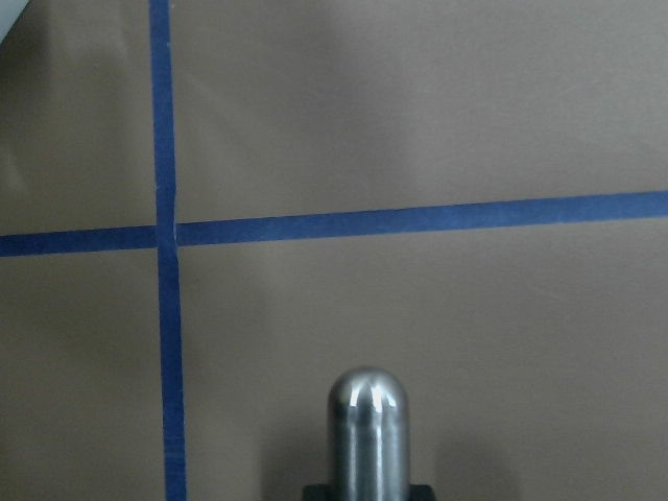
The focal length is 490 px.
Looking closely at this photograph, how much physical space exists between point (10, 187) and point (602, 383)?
10.32 inches

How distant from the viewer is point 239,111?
8.08 inches

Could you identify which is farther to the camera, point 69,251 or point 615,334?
point 69,251

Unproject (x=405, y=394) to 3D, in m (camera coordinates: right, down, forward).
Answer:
(0.025, 0.050, 0.172)

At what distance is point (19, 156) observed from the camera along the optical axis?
222mm

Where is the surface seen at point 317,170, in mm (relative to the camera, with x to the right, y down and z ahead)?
(-7, -34, 198)

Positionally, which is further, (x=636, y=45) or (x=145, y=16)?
(x=145, y=16)

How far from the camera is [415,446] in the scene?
0.611 feet

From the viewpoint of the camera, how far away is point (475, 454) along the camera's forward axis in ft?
0.599

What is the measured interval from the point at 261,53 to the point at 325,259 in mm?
91

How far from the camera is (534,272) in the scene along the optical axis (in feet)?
0.599

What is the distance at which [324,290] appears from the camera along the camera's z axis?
0.195 meters

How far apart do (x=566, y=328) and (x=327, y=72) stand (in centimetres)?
13.7

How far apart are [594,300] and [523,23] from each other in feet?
0.357

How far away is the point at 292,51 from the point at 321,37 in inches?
0.53

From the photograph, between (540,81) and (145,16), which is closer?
(540,81)

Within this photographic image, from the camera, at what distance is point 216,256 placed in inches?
8.03

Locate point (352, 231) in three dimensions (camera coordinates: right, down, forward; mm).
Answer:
(7, -9, 195)

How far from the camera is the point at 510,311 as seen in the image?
0.183 meters

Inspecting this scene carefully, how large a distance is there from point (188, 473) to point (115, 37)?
0.192 m

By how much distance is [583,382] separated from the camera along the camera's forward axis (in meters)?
0.178
